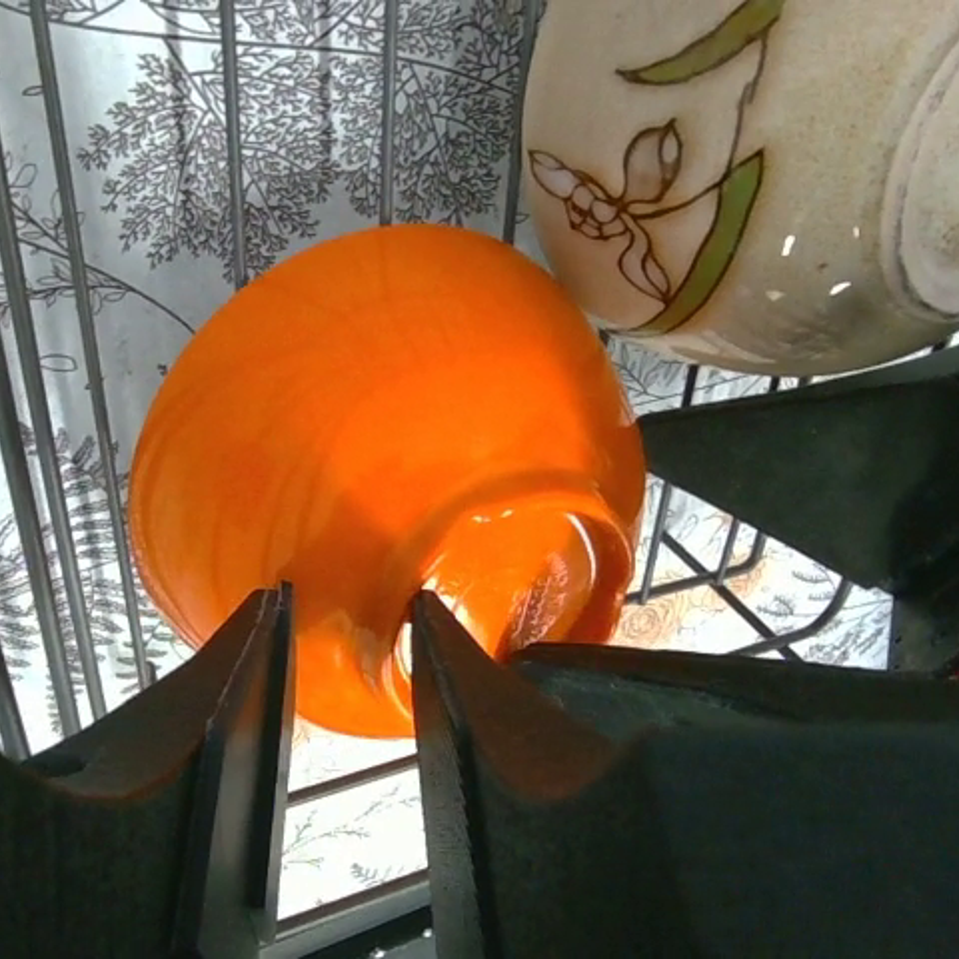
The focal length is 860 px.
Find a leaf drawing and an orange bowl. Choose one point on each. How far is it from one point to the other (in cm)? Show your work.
Leaf drawing: pixel (722, 238), depth ≈ 14.9 cm
Orange bowl: pixel (388, 440), depth ≈ 14.6 cm
Difference across the image ≈ 6.8 cm
Depth difference = 14.9 − 14.6 = 0.3 cm
Total distance = √(difference across the image² + depth difference²) = √(6.8² + 0.3²) = 6.8 cm
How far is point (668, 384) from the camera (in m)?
0.258
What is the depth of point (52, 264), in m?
0.174
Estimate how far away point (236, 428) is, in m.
0.154
